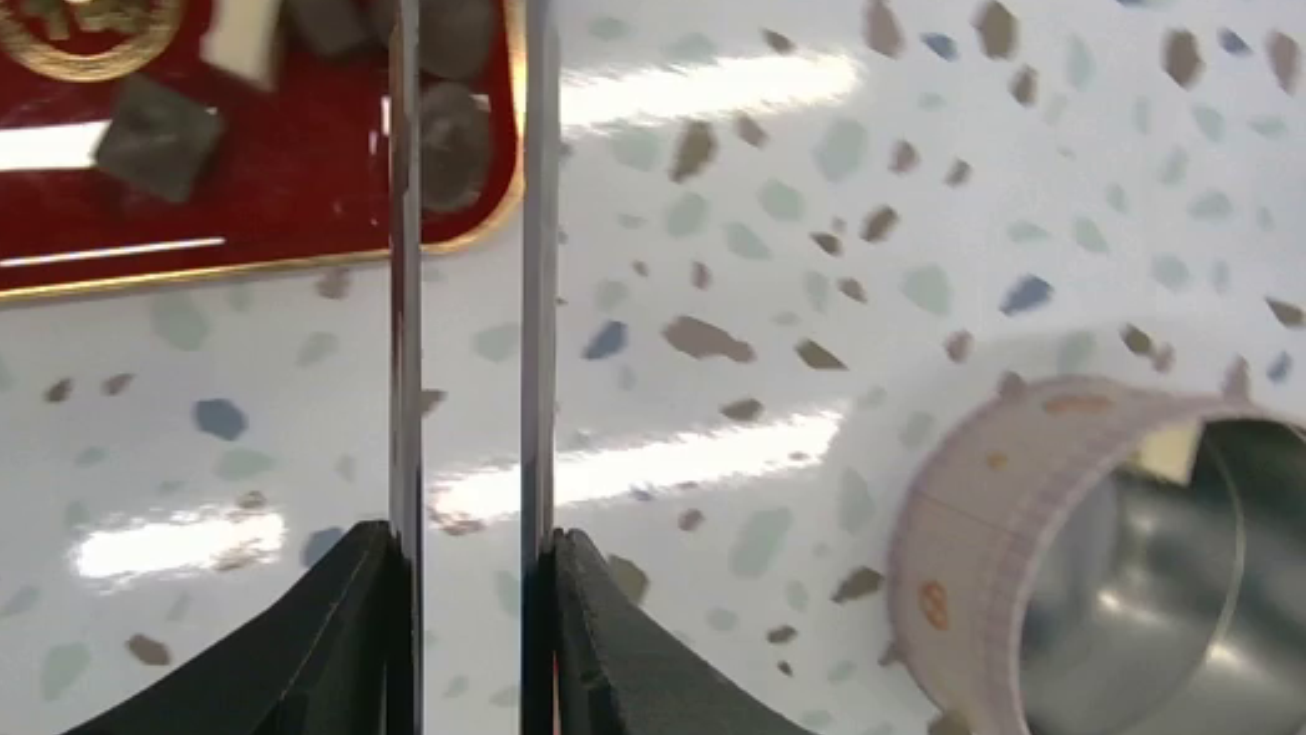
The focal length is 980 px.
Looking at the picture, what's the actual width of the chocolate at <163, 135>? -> 1.0 inches
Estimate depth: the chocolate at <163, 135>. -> 10.1 inches
